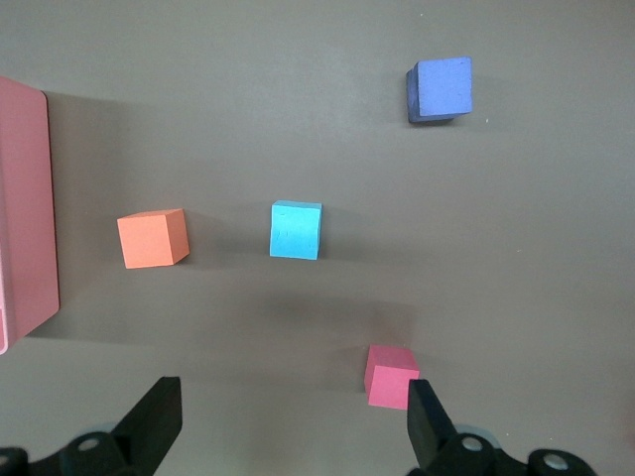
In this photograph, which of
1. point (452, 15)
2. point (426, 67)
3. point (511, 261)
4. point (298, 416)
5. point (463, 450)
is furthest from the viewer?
point (298, 416)

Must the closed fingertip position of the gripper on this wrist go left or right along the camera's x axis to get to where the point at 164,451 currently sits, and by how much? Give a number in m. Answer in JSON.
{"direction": "left", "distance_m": 0.045}

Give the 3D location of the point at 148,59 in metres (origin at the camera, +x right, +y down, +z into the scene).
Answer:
(-0.213, -0.227, 0.472)

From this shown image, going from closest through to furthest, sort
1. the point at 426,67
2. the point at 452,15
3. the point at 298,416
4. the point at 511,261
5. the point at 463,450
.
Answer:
the point at 463,450 → the point at 426,67 → the point at 452,15 → the point at 511,261 → the point at 298,416

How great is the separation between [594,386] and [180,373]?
0.611 meters

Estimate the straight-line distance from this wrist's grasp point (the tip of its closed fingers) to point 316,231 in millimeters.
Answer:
296

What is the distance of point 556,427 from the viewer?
0.577 meters

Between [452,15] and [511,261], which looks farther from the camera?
[511,261]

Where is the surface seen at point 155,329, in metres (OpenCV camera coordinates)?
(-0.237, 0.125, 0.548)

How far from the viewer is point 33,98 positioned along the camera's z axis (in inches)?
17.98

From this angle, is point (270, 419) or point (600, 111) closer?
point (600, 111)

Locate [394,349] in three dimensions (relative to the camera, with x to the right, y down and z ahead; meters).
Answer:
(0.104, 0.151, 0.542)

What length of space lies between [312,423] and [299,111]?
44.9 centimetres

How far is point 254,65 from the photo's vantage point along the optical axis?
47.3 cm

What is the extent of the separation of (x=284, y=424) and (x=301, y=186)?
0.358 meters

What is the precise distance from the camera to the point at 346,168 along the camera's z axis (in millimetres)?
498

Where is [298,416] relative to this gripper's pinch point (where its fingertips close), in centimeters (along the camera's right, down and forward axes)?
(-2.3, 20.1, 41.2)

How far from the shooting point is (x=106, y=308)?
54.2 cm

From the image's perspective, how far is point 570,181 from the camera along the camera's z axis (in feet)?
1.638

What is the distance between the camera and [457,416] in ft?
1.883

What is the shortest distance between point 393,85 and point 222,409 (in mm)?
514

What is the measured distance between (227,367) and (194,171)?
11.15 inches

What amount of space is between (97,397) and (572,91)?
780 mm

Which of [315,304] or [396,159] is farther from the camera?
[315,304]

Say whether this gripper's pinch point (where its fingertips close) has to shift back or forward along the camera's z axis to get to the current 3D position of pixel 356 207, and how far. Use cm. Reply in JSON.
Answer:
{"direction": "forward", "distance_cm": 34.5}

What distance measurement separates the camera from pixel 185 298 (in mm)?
538

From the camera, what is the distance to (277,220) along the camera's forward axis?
0.451 m
